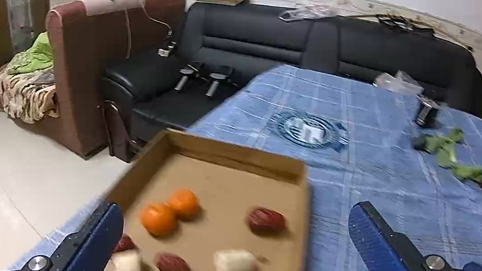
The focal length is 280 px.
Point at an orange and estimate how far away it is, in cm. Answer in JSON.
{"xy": [159, 221], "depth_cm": 26.5}
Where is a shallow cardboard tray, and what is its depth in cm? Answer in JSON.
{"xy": [231, 178], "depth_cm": 36.8}
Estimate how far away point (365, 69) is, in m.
1.280
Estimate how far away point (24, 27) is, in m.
2.358
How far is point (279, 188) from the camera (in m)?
0.359
